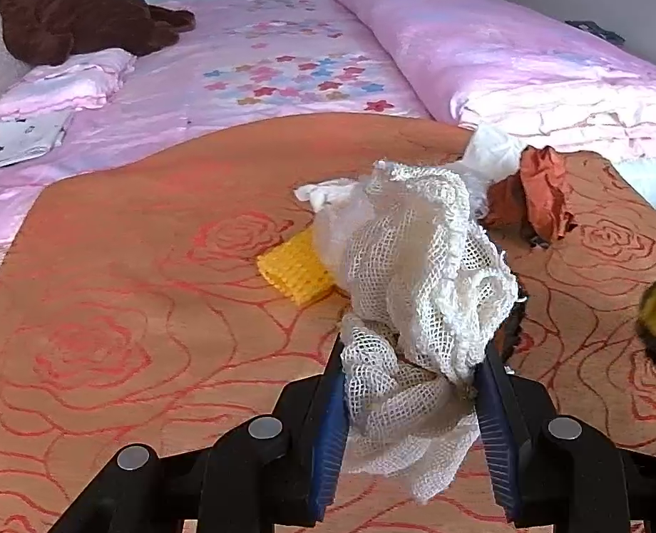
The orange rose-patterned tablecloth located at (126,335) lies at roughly 9.8 in from the camera.
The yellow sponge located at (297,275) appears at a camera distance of 10.4 in.
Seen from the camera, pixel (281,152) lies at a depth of 16.5 in.
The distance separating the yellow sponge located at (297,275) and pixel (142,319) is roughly 4.0 in.
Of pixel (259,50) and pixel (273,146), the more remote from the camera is pixel (259,50).
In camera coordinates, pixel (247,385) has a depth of 8.9 in.
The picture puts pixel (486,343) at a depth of 3.7 in.
